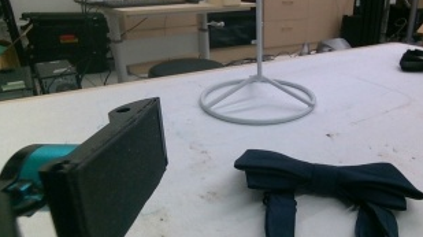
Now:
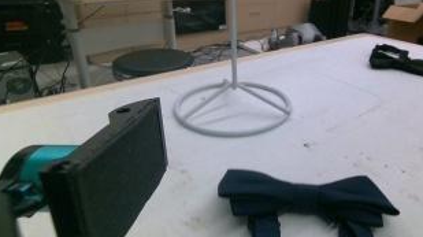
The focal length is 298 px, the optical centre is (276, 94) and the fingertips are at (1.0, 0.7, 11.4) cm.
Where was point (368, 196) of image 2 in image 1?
[391, 179]
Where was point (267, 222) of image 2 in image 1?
[283, 198]
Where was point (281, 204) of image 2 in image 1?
[298, 182]
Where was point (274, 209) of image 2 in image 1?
[291, 187]
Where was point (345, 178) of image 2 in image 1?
[367, 164]
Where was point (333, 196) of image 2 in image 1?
[353, 176]
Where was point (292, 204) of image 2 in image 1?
[310, 183]
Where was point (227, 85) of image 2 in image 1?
[252, 77]
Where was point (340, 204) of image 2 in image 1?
[360, 185]
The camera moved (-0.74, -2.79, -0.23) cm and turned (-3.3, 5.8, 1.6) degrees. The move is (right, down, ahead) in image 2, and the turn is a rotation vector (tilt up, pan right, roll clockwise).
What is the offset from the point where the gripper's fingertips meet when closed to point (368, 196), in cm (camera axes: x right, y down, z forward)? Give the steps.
Same point in image 1: (391, 179)
Lens distortion: small
Without the rotation = (391, 179) rotated by (3.3, -5.8, -1.6) degrees = (358, 156)
Shift in y = 156 - 196 = -40 px
Pixels from centre = 156 - 94 = 62 px
Depth = (focal length · move down - pixels from centre · move ahead) / shift = (298 · (-2.79) - 62 · (-0.23)) / (-40) = (-831.42 - (-14.26)) / (-40) = -817.16 / (-40) = 20.4 cm
Right of the camera = (x - centre x) · depth / focal length = (368 - 276) · 20.4 / 298 = 6.3 cm
Down from the camera = (y - centre y) · depth / focal length = (196 - 94) · 20.4 / 298 = 7.0 cm
From the fingertips = (right, down, depth) - fingertips = (6.3, 7.0, 20.4) - (1.0, 0.7, 11.4) = (5.3, 6.3, 9.0) cm
Between the fingers? no
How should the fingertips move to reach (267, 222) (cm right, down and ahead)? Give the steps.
Same point in image 1: (283, 198)
Lens distortion: small
Without the rotation = (283, 198) rotated by (3.3, -5.8, -1.6) degrees = (256, 179)
Shift in y = 179 - 222 = -43 px
Pixels from centre = 179 - 94 = 85 px
Depth = (focal length · move down - pixels from centre · move ahead) / shift = (298 · (-2.79) - 85 · (-0.23)) / (-43) = (-831.42 - (-19.55)) / (-43) = -811.87 / (-43) = 18.9 cm
Right of the camera = (x - centre x) · depth / focal length = (267 - 276) · 18.9 / 298 = -0.6 cm
Down from the camera = (y - centre y) · depth / focal length = (222 - 94) · 18.9 / 298 = 8.1 cm
From the fingertips = (right, down, depth) - fingertips = (-0.6, 8.1, 18.9) - (1.0, 0.7, 11.4) = (-1.6, 7.4, 7.5) cm
Between the fingers? no
